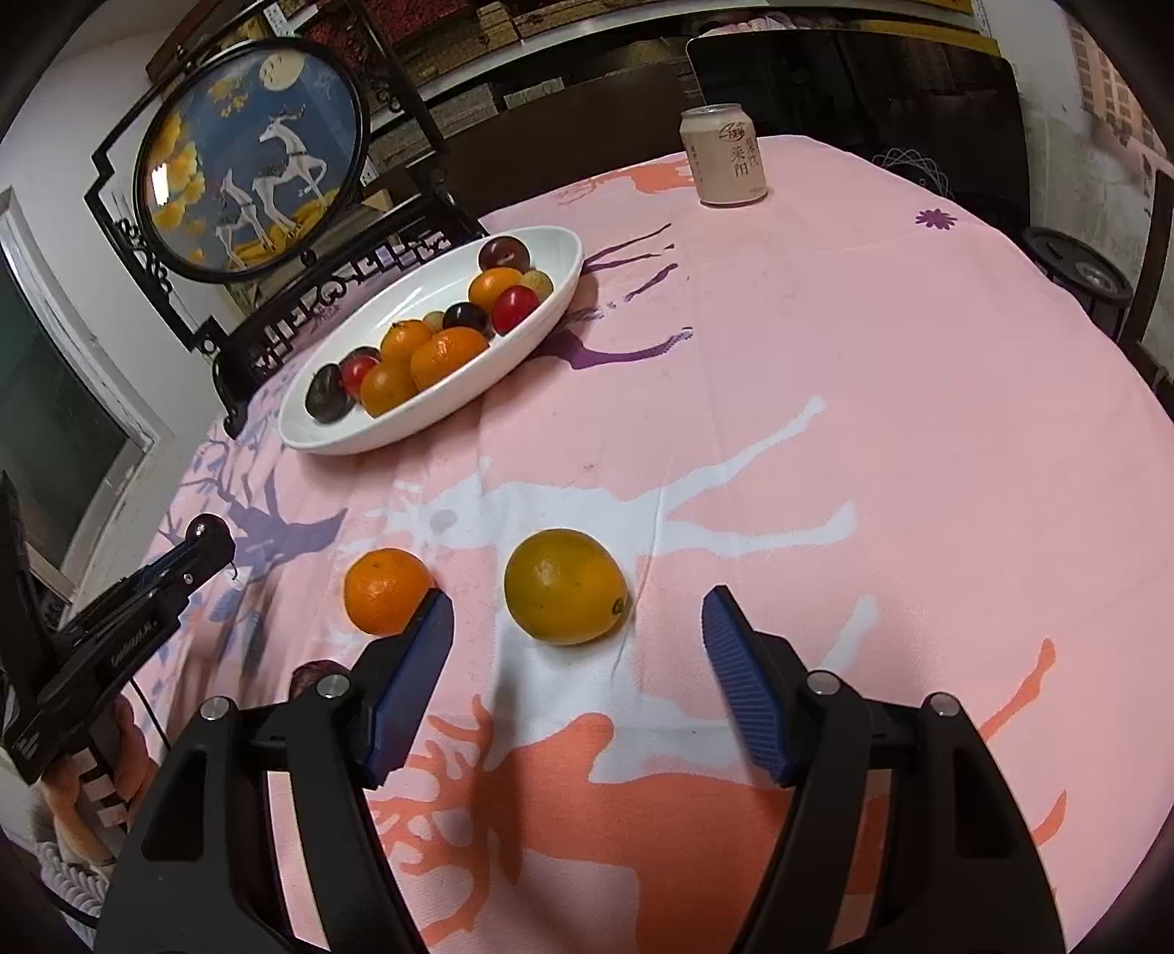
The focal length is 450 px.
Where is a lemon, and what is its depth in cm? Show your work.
Pixel: (564, 584)
Edge pixels: (536, 533), (589, 640)
Apparent size = √((589 − 536)² + (640 − 533)²) = 119 px
Real size ≈ 3.6 cm
Distance = focal length × real size / apparent size = 450 × 3.6 / 119 = 13.6 cm
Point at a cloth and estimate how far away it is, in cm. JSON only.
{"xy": [825, 398], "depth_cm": 16.3}
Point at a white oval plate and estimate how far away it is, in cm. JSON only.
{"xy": [442, 279], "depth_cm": 37.6}
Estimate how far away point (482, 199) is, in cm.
100.5
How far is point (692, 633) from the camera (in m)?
0.130
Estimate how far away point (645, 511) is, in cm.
16.5
